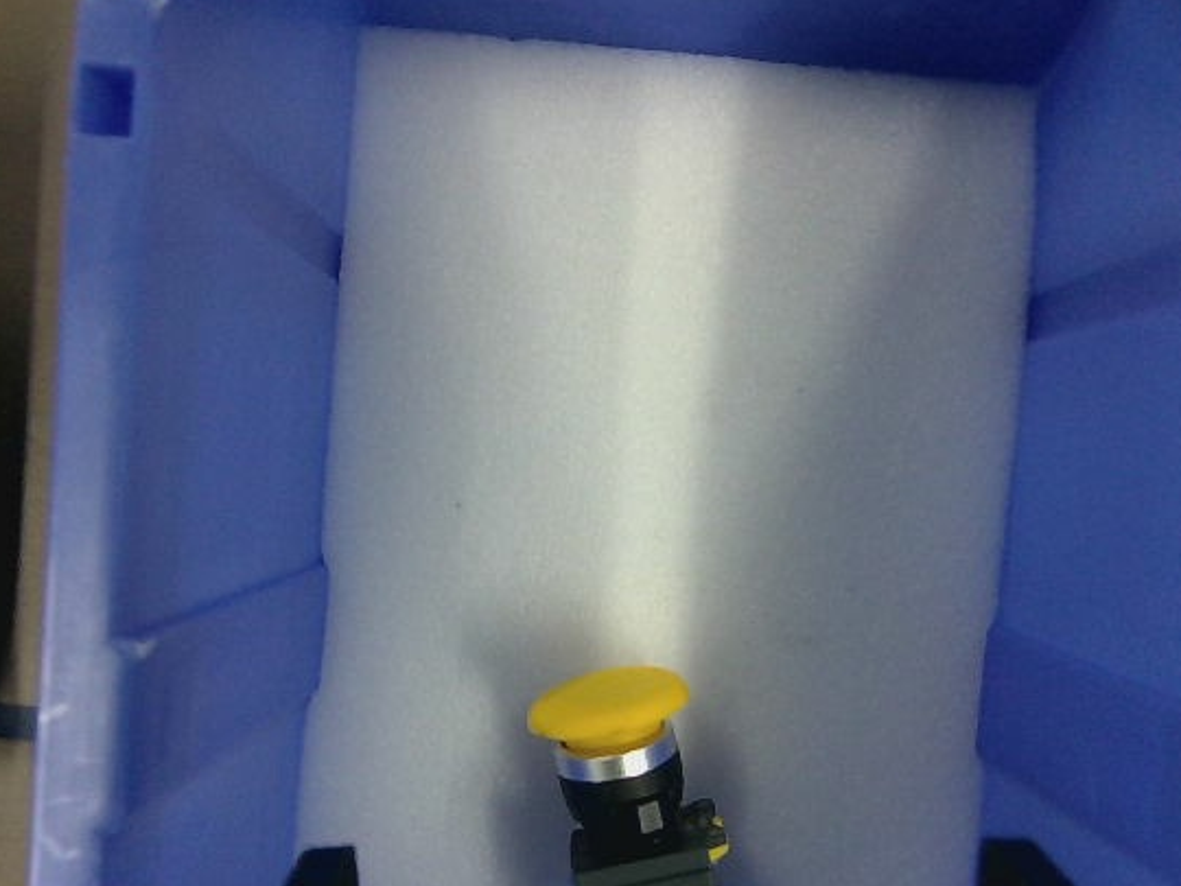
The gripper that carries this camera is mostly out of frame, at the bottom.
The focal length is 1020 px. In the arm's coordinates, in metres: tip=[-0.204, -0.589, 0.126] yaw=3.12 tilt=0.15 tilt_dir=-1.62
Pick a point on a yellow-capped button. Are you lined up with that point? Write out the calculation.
Yellow-capped button: at (606, 714)
Spot straight below the gripper: (640, 763)
Offset right in the picture ≈ -0.008 m
Offset up in the picture ≈ 0.012 m
Picture right, in the arm's axes = (cos(yaw), sin(yaw)) = (cos(3.12), sin(3.12)) = (-1.000, 0.022)
Picture up, in the arm's axes = (-sin(yaw), cos(yaw)) = (-0.022, -1.000)
Move = offset right · picture right + offset up · picture up = -0.008 · (-1.000, 0.022) + 0.012 · (-0.022, -1.000) = (0.008, -0.012) m
Goal = tip + move = (-0.204, -0.589) + (0.008, -0.012) = (-0.196, -0.601) m
Distance to move = √(0.008² + (-0.012)²) = 0.014 m
Lined up (within 0.02 m)? 0.014 < 0.02, so yes
